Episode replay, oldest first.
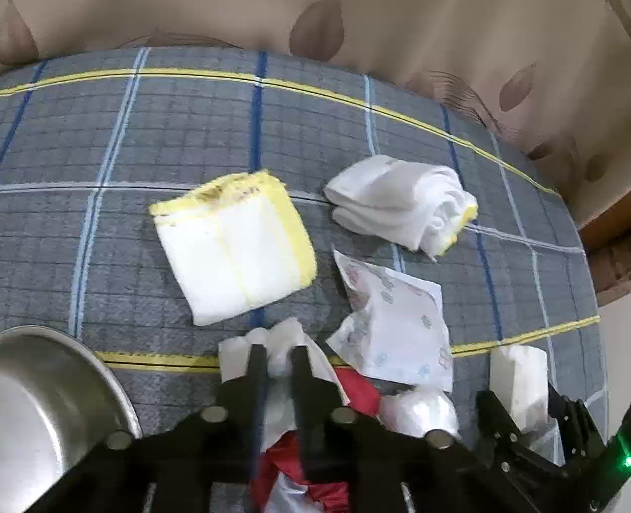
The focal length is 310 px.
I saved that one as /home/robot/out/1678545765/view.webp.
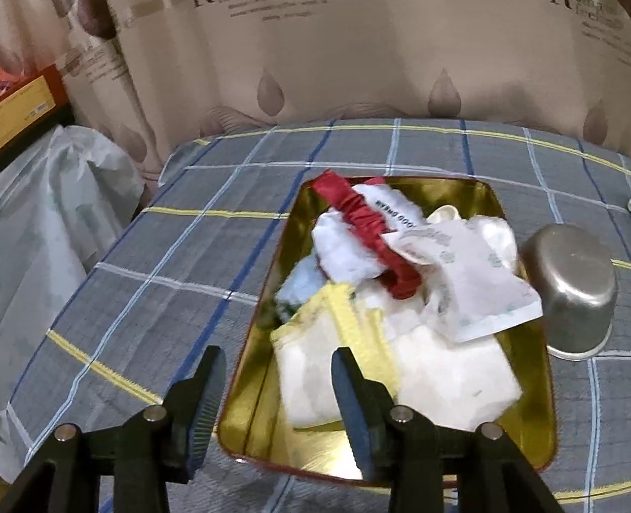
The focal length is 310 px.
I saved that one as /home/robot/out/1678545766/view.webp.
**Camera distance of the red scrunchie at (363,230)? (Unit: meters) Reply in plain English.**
From the viewpoint of this photo, the red scrunchie at (363,230) is 0.211 m away.

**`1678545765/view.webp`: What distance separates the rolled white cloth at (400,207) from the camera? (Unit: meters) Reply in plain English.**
From the lens, the rolled white cloth at (400,207) is about 0.161 m away.

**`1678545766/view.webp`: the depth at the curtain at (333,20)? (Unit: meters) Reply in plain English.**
The distance from the camera to the curtain at (333,20) is 0.350 m.

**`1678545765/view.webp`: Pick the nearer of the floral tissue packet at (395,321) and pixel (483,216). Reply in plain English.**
Of the floral tissue packet at (395,321) and pixel (483,216), the camera is closer to the floral tissue packet at (395,321).

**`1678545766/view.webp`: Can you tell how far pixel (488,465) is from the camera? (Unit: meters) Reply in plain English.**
By my estimate, pixel (488,465) is 0.055 m from the camera.

